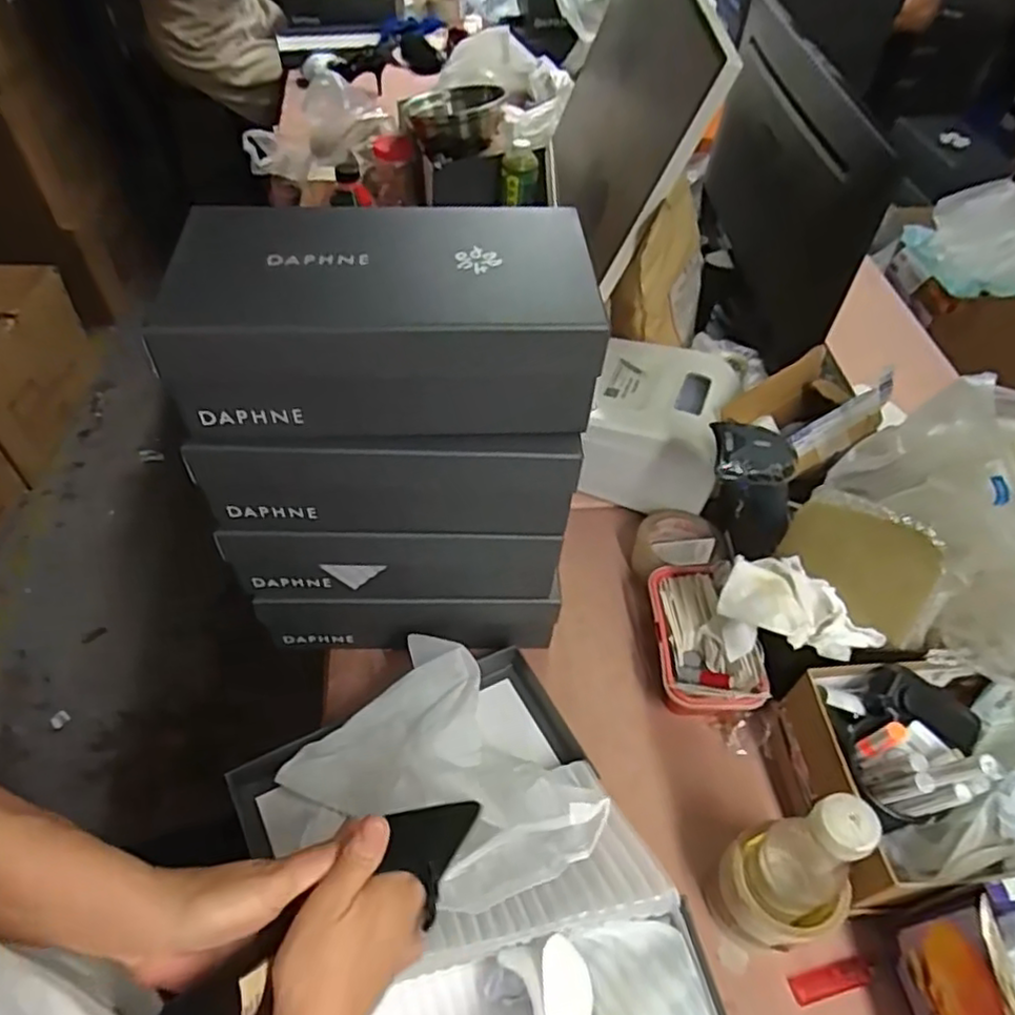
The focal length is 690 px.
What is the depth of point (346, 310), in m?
0.470
